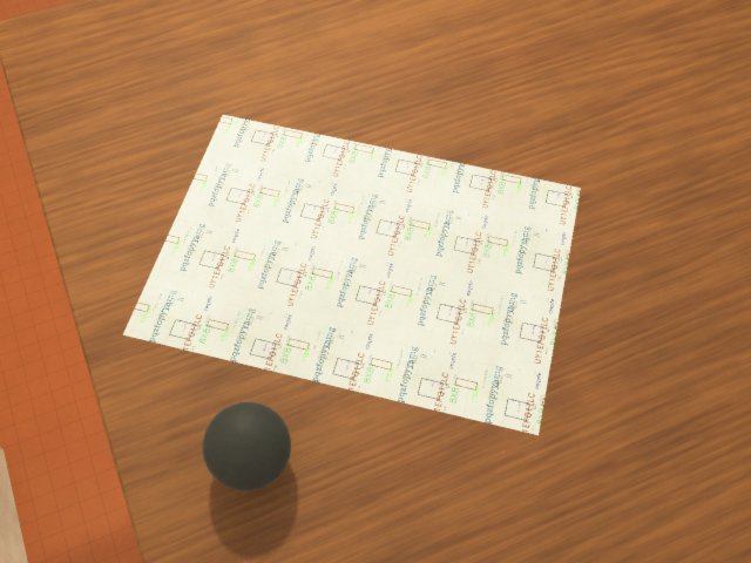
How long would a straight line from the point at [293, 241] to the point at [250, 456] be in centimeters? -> 19.2 cm
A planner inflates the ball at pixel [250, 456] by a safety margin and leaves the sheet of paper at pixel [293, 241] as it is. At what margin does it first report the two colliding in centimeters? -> 4.2 cm
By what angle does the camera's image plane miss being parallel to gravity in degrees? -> 60 deg
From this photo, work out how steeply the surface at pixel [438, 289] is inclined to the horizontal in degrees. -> 0 deg
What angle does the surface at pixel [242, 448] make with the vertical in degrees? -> 68 deg
